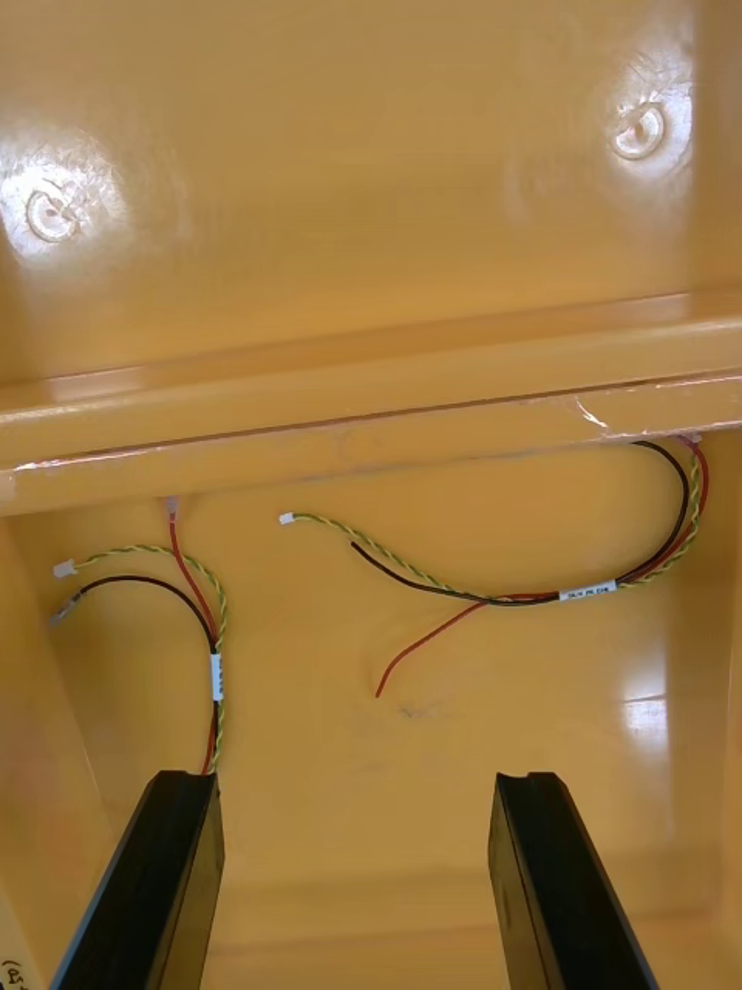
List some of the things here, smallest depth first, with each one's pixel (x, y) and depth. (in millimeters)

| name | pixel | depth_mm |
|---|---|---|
| yellow plastic bin | [422, 276] | 223 |
| wire harness | [684, 531] | 250 |
| wire harness | [215, 631] | 266 |

